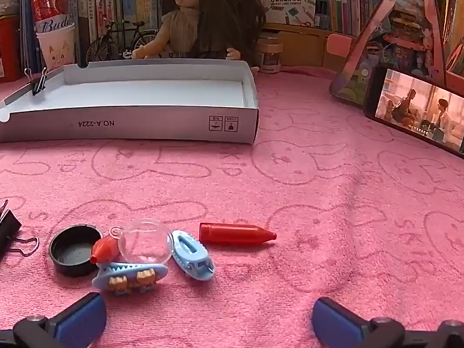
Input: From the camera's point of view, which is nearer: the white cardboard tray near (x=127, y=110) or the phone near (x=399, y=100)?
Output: the white cardboard tray
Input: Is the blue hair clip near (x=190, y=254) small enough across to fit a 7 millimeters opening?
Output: no
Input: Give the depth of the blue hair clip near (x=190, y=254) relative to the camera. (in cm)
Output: 17.0 centimeters
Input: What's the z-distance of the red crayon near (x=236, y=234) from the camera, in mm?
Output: 191 millimeters
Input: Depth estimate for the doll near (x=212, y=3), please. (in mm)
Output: 422 millimeters
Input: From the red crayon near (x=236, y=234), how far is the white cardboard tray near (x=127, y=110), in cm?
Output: 16.8 centimeters
